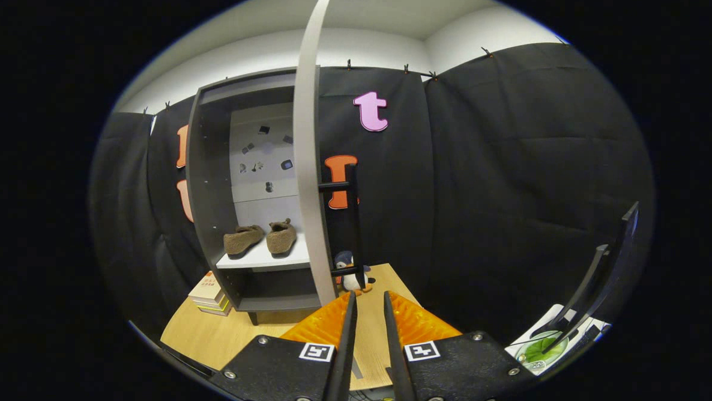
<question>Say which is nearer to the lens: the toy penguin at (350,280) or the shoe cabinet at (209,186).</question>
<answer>The shoe cabinet</answer>
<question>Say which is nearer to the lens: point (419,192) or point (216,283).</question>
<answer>Point (216,283)</answer>
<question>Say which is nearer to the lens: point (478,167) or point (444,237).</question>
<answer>Point (478,167)</answer>
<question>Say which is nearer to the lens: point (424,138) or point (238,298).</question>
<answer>Point (238,298)</answer>
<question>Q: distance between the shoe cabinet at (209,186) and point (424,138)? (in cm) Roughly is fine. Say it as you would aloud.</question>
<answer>Ninety-five centimetres</answer>
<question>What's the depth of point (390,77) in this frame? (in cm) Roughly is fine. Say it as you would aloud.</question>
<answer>Eighty-two centimetres</answer>
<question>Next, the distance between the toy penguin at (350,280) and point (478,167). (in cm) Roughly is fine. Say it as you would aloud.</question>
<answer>Seventy-eight centimetres</answer>
